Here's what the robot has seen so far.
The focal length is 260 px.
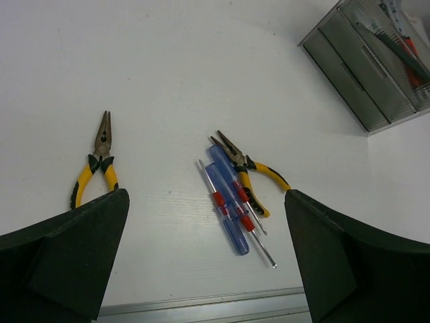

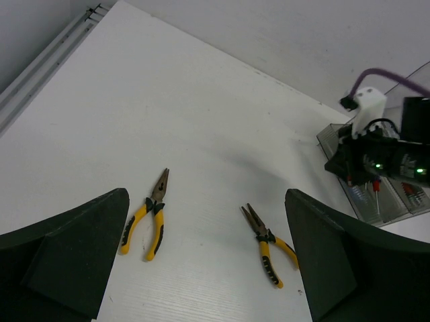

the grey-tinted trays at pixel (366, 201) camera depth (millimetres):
623
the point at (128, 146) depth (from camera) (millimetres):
478
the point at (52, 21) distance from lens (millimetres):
610
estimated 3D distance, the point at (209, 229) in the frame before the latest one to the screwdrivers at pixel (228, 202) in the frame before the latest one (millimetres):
50
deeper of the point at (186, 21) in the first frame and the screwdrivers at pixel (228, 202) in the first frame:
point at (186, 21) in the first frame
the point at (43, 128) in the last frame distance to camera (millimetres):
430
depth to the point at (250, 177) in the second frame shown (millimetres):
561
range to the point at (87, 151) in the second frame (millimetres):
443
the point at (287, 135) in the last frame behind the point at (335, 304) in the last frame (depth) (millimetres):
590
